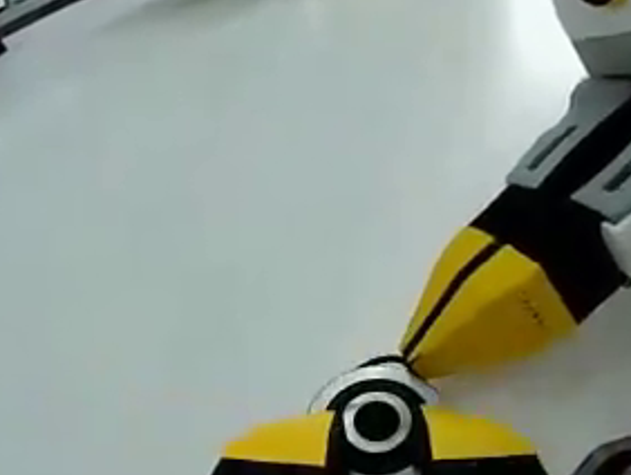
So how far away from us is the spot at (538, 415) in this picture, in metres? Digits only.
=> 0.136
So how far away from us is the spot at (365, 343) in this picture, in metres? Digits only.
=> 0.172
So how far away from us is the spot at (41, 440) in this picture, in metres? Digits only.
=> 0.154
